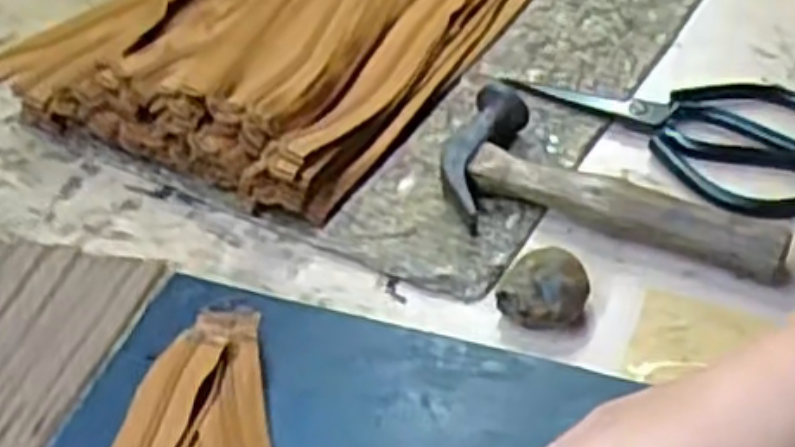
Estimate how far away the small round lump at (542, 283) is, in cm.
54.7
